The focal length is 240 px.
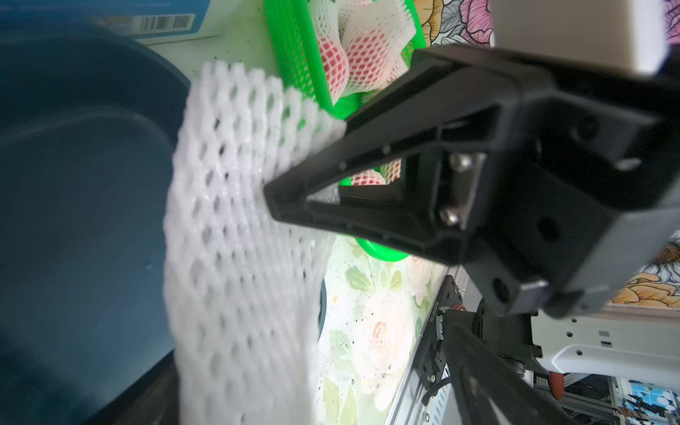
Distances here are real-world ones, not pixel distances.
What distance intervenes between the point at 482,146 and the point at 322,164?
0.052 metres

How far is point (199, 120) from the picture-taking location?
3.14 inches

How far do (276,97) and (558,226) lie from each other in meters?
0.103

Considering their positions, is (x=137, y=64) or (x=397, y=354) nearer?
(x=137, y=64)

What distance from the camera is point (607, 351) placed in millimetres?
267

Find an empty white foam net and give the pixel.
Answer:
(239, 221)

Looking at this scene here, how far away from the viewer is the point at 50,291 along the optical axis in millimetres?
147

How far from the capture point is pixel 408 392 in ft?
1.162

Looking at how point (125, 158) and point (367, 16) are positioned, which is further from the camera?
point (367, 16)

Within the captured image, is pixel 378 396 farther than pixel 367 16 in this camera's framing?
Yes

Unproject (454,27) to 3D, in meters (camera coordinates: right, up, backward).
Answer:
(0.243, 0.332, -0.476)

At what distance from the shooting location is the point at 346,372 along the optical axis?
28.5 cm

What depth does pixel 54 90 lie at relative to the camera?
0.483 ft

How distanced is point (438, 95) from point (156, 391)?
4.55 inches

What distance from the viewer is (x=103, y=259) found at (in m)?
0.166

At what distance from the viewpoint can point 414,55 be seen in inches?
4.06

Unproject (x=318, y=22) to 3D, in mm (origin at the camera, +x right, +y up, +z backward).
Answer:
(-16, 198, -276)

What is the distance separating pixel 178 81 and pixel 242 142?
0.121 metres
